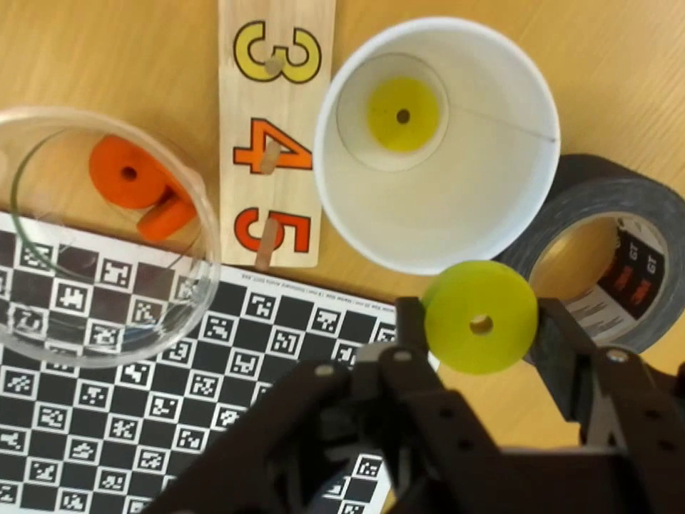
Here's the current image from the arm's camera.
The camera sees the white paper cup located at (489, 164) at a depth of 22.8 cm.
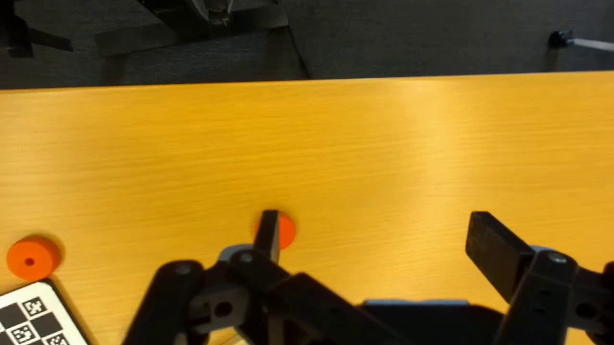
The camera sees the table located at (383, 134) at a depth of 32.2 cm.
